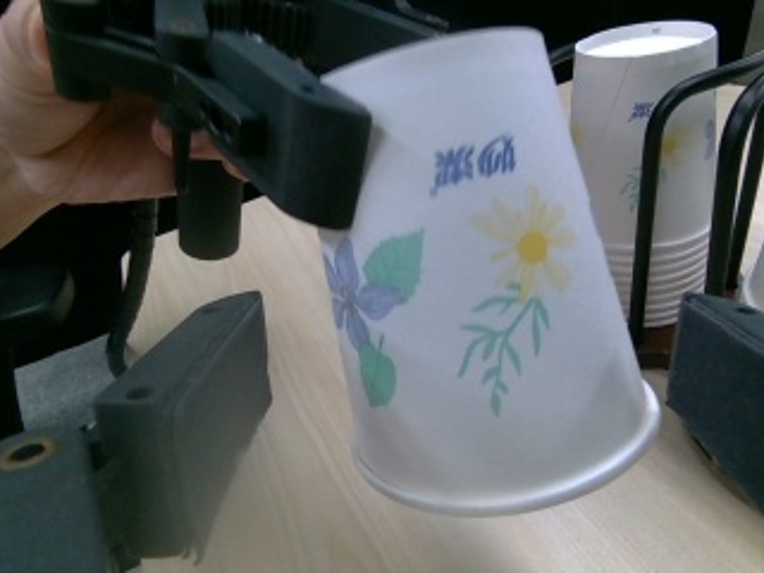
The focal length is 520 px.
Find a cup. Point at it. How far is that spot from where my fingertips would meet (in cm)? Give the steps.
Where the fingertips would meet: at (462, 316), depth: about 11.2 cm
Cup: at (504, 404), depth: about 8.1 cm
Forward = object depth - fingertip depth = 8.1 - 11.2 = -3.1 cm
Right of the fingertips: about 0.4 cm
Down from the fingertips: about 1.2 cm
Distance = sqrt(forward^2 + right^2 + down^2) = sqrt((-3.1)^2 + 0.4^2 + 1.2^2) = 3.3 cm
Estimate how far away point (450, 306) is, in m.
0.079
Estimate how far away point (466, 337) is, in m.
0.080
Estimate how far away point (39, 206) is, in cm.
24.0
